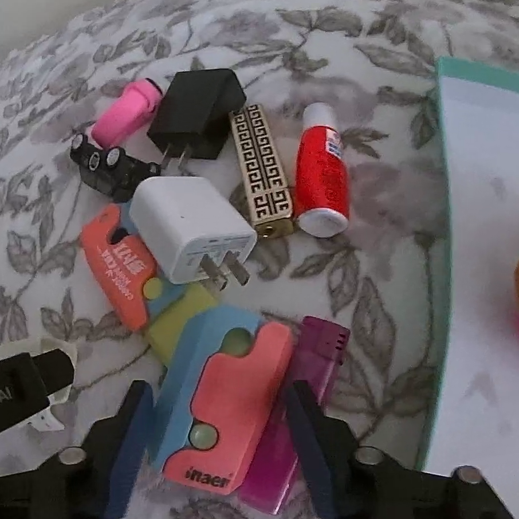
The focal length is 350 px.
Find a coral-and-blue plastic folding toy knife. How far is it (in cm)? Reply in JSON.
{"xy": [228, 397], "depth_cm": 12.4}
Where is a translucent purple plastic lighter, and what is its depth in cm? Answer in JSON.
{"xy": [317, 352], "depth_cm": 13.0}
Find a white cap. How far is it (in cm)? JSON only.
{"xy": [318, 116], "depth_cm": 15.6}
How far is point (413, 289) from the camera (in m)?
0.133
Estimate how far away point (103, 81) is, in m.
0.274
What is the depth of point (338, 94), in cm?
17.6
